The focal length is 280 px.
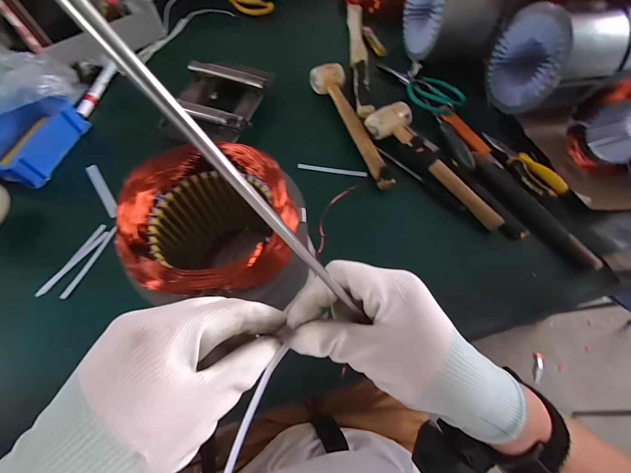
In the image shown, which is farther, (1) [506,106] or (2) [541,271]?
(1) [506,106]

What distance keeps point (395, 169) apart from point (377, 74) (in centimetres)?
27.4

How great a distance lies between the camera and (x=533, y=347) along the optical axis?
1163 millimetres

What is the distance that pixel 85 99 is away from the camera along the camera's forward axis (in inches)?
19.63

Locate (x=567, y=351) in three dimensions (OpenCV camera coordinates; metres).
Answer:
(1.074, 0.492, 1.202)

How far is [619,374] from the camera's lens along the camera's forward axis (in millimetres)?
1120

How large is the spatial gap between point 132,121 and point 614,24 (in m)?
0.861

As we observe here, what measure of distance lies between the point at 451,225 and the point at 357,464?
0.349 meters

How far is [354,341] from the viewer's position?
0.565 feet

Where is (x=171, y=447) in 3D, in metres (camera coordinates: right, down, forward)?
(-0.066, 0.097, 0.129)

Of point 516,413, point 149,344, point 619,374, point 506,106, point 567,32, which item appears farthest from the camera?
point 619,374

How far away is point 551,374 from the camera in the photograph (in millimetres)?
1172

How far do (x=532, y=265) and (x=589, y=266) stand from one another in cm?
6.6

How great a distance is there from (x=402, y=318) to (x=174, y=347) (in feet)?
0.410

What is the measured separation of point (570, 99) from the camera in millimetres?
462

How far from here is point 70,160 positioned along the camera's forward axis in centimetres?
47.1

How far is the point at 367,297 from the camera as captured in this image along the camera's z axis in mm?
171

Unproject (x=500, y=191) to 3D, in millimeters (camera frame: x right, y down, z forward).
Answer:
(299, -73, 455)

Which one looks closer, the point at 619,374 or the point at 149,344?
the point at 149,344

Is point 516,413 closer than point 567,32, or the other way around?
point 516,413

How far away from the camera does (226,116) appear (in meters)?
0.440

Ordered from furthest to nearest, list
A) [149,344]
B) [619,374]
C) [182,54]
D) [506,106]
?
1. [619,374]
2. [182,54]
3. [506,106]
4. [149,344]

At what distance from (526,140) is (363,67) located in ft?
1.069
